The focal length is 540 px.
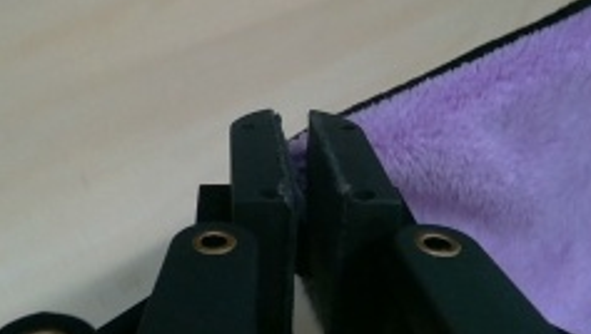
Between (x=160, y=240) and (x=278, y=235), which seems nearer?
(x=278, y=235)

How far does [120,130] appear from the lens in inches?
10.22

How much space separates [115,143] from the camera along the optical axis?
255mm

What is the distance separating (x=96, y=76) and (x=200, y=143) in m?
0.070

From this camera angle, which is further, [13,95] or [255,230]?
[13,95]

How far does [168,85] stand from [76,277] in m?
0.113

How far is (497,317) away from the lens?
0.200 feet

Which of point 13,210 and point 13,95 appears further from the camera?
point 13,95

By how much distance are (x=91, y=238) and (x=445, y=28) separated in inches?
10.15

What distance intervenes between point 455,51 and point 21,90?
0.257m

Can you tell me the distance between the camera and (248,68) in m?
0.302

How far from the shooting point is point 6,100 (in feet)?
0.839

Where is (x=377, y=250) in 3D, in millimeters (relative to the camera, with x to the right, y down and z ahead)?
(11, 12, 79)

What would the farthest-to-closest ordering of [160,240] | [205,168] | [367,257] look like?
[205,168]
[160,240]
[367,257]

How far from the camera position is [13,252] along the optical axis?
215 mm

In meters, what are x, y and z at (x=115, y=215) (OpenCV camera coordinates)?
(-0.079, 0.021, 0.234)

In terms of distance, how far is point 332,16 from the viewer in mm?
343

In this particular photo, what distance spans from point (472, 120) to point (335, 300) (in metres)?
0.091

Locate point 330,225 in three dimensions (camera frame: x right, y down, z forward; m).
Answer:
(0.005, 0.009, 0.083)

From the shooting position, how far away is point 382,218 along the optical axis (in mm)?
78

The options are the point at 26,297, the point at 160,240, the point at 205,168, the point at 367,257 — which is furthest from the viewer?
the point at 205,168

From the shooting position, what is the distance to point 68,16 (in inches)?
11.71

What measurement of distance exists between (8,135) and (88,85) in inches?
1.88
